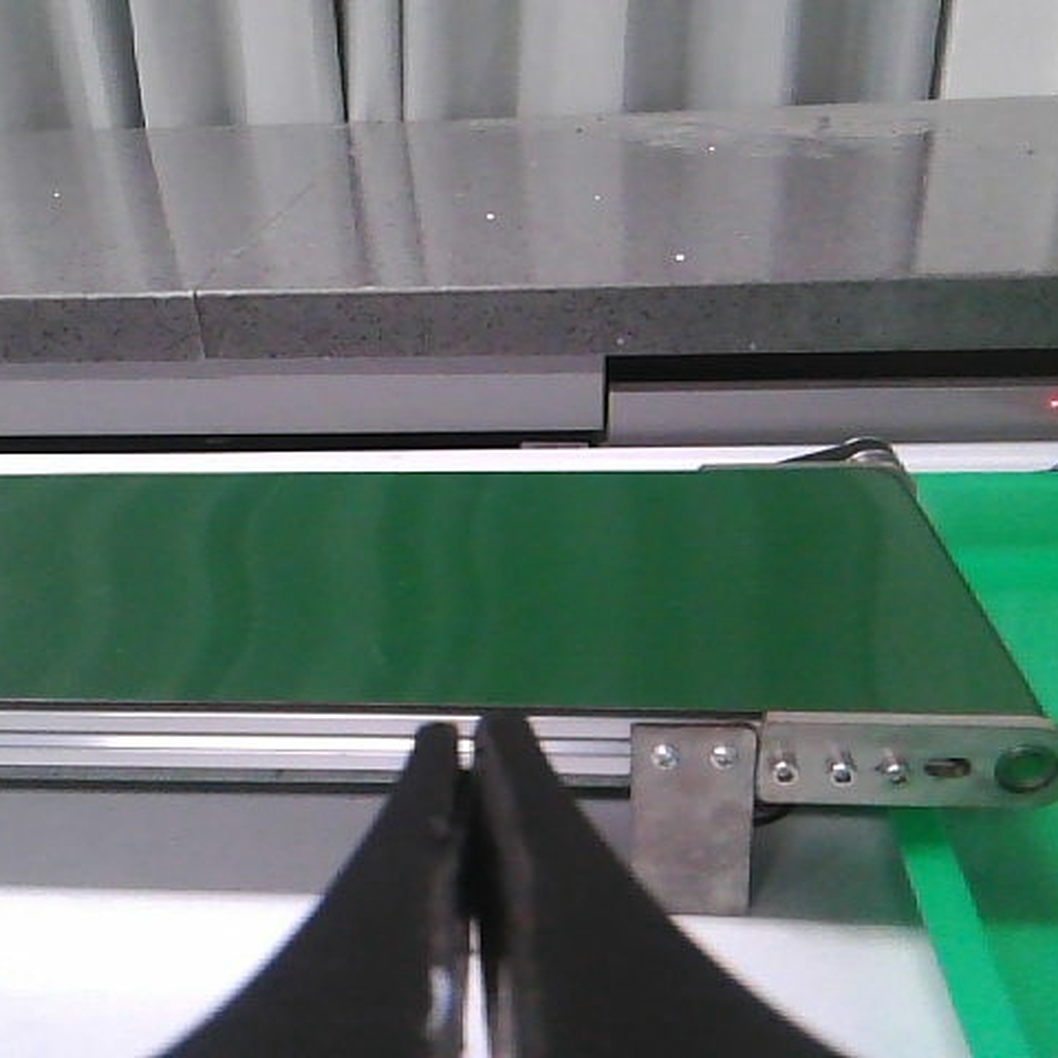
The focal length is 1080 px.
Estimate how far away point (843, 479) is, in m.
0.414
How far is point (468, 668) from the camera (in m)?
0.324
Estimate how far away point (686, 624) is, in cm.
33.6
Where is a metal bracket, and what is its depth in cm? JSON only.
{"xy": [693, 770], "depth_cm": 30.3}
